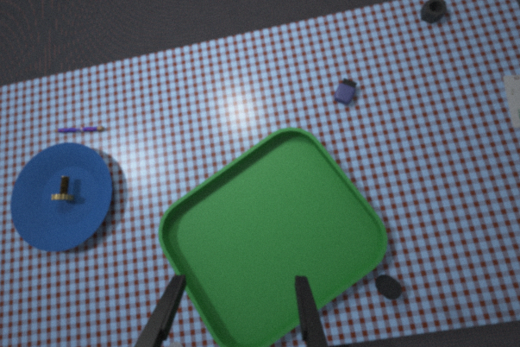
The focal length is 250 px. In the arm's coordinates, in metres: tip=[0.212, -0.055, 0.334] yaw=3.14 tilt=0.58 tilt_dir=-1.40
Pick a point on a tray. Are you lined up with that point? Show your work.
Tray: at (270, 239)
Going straight down, the gripper lands at: (274, 235)
Offset right in the image ≈ -0.006 m
Offset up in the image ≈ -0.005 m
Image right, in the arm's axes = (cos(yaw), sin(yaw)) = (cos(3.14), sin(3.14)) = (-1.000, 0.002)
Image up, in the arm's axes = (-sin(yaw), cos(yaw)) = (-0.002, -1.000)
Move = offset right × image right + offset up × image up = -0.006 × (-1.000, 0.002) + (-0.005) × (-0.002, -1.000) = (0.006, 0.005) m
Goal = tip + move = (0.212, -0.055) + (0.006, 0.005) = (0.218, -0.050) m
Distance to move = √(0.006² + 0.005²) = 0.008 m
Lined up (within 0.02 m)? 0.008 < 0.02, so yes
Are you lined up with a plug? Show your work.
Plug: at (345, 91)
Going straight down, the gripper lands at: (274, 235)
Offset right in the image ≈ 0.114 m
Offset up in the image ≈ 0.227 m
Image right, in the arm's axes = (cos(yaw), sin(yaw)) = (cos(3.14), sin(3.14)) = (-1.000, 0.002)
Image up, in the arm's axes = (-sin(yaw), cos(yaw)) = (-0.002, -1.000)
Move = offset right × image right + offset up × image up = 0.114 × (-1.000, 0.002) + 0.227 × (-0.002, -1.000) = (-0.114, -0.227) m
Goal = tip + move = (0.212, -0.055) + (-0.114, -0.227) = (0.098, -0.282) m
Distance to move = √((-0.114)² + (-0.227)²) = 0.254 m
Lined up (within 0.02 m)? 0.254 ≥ 0.02, so no
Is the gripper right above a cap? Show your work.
Cap: at (388, 287)
Going straight down, the gripper lands at: (274, 235)
Offset right in the image ≈ 0.156 m
Offset up in the image ≈ -0.063 m
Image right, in the arm's axes = (cos(yaw), sin(yaw)) = (cos(3.14), sin(3.14)) = (-1.000, 0.002)
Image up, in the arm's axes = (-sin(yaw), cos(yaw)) = (-0.002, -1.000)
Move = offset right × image right + offset up × image up = 0.156 × (-1.000, 0.002) + (-0.063) × (-0.002, -1.000) = (-0.156, 0.063) m
Goal = tip + move = (0.212, -0.055) + (-0.156, 0.063) = (0.056, 0.008) m
Distance to move = √((-0.156)² + 0.063²) = 0.168 m
Lined up (within 0.02 m)? 0.168 ≥ 0.02, so no
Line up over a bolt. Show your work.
Bolt: at (63, 191)
Going straight down, the gripper lands at: (274, 235)
Offset right in the image ≈ -0.343 m
Offset up in the image ≈ 0.067 m
Image right, in the arm's axes = (cos(yaw), sin(yaw)) = (cos(3.14), sin(3.14)) = (-1.000, 0.002)
Image up, in the arm's axes = (-sin(yaw), cos(yaw)) = (-0.002, -1.000)
Move = offset right × image right + offset up × image up = -0.343 × (-1.000, 0.002) + 0.067 × (-0.002, -1.000) = (0.343, -0.068) m
Goal = tip + move = (0.212, -0.055) + (0.343, -0.068) = (0.555, -0.123) m
Distance to move = √(0.343² + (-0.068)²) = 0.350 m
Lined up before the move (within 0.02 m)? 0.350 ≥ 0.02, so no
